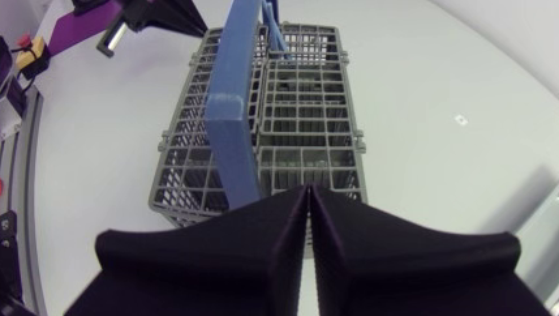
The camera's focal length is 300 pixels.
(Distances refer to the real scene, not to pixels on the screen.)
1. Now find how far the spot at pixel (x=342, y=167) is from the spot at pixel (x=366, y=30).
39.9 cm
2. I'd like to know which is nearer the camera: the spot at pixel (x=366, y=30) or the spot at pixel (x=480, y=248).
The spot at pixel (x=480, y=248)
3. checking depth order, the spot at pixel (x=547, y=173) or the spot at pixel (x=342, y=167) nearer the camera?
The spot at pixel (x=342, y=167)
